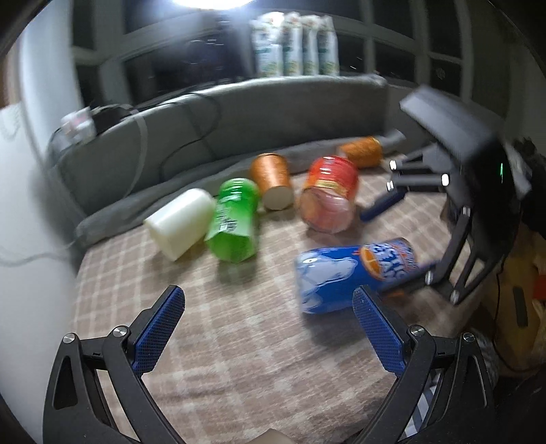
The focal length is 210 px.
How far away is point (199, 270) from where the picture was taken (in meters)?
0.269

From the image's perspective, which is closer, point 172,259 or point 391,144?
point 172,259

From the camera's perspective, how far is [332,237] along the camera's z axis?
290 mm

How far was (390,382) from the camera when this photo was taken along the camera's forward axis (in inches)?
5.34

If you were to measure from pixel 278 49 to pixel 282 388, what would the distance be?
2.250 feet

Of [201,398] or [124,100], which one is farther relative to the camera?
[124,100]

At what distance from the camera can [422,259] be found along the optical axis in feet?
0.765

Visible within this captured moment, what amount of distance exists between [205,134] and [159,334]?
37.1cm

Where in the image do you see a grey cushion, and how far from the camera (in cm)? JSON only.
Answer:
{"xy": [238, 115], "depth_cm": 36.3}

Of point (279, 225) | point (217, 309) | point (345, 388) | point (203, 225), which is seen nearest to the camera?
point (345, 388)

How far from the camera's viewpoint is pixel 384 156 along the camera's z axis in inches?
18.17

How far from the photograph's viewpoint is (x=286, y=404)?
0.459 ft

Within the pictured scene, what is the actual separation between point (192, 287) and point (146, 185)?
0.261 metres

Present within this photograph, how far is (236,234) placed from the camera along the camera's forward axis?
0.781 feet

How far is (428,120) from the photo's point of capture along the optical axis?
102mm

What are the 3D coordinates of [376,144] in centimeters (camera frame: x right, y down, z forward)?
(22.5, -17.6, 37.7)

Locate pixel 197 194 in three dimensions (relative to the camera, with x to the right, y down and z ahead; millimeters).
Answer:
(-105, -48, 292)

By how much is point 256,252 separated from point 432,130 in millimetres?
247
